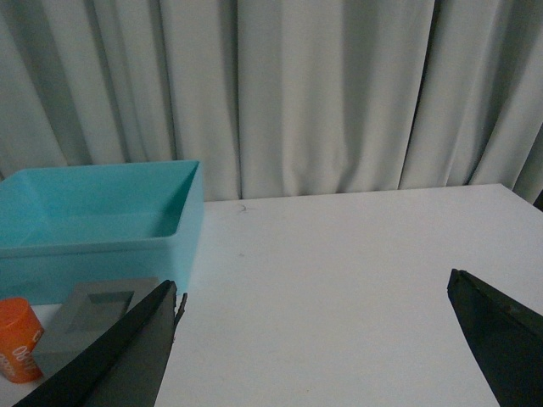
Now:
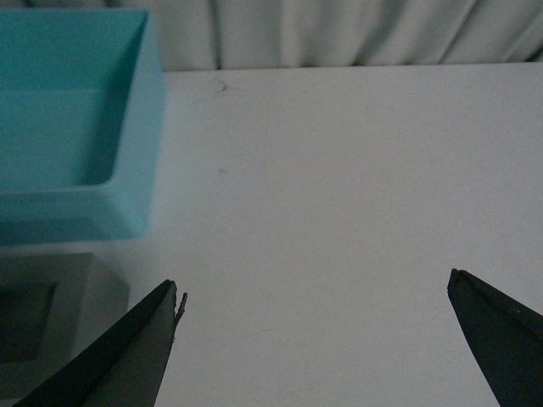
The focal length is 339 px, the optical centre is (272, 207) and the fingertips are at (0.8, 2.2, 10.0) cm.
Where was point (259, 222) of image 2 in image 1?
[268, 284]
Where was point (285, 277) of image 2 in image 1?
[288, 317]
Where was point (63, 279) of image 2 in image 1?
[138, 289]
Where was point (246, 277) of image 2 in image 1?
[258, 317]
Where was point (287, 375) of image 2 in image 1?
[289, 381]
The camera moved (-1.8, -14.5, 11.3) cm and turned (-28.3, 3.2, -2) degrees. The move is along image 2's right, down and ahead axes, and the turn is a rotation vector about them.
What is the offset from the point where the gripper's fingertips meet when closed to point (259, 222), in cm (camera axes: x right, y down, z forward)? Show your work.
Match in image 1: (268, 284)
Lens distortion: small
Without the rotation = (268, 284) rotated by (28.3, -3.2, 2) degrees = (249, 112)
Parallax in y = 112 - 222 = -110 px
Pixels from centre = 112 - 207 = -95 px
Depth = (focal length * move down - pixels from centre * move ahead) / parallax = (339 * (-14.5) - (-95) * 11.3) / (-110) = (-4915.5 - (-1073.5)) / (-110) = -3842 / (-110) = 34.9 cm
Right of the camera = (x - centre x) * depth / focal length = (259 - 272) * 34.9 / 339 = -1.3 cm
Down from the camera = (y - centre y) * depth / focal length = (222 - 207) * 34.9 / 339 = 1.5 cm
From the fingertips = (right, down, depth) - fingertips = (-1.3, 1.5, 34.9) - (0.8, 2.2, 10.0) = (-2.1, -0.7, 24.9) cm
Between the fingers? no
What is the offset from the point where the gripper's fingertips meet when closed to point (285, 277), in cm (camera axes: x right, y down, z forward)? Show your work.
Match in image 1: (288, 317)
Lens distortion: small
Without the rotation = (288, 317) rotated by (28.3, -3.2, 2) degrees = (268, 145)
Parallax in y = 145 - 277 = -132 px
Pixels from centre = 145 - 207 = -62 px
Depth = (focal length * move down - pixels from centre * move ahead) / parallax = (339 * (-14.5) - (-62) * 11.3) / (-132) = (-4915.5 - (-700.6)) / (-132) = -4214.9 / (-132) = 31.9 cm
Right of the camera = (x - centre x) * depth / focal length = (285 - 272) * 31.9 / 339 = 1.2 cm
Down from the camera = (y - centre y) * depth / focal length = (277 - 207) * 31.9 / 339 = 6.6 cm
From the fingertips = (right, down, depth) - fingertips = (1.2, 6.6, 31.9) - (0.8, 2.2, 10.0) = (0.4, 4.4, 21.9) cm
Between the fingers? no
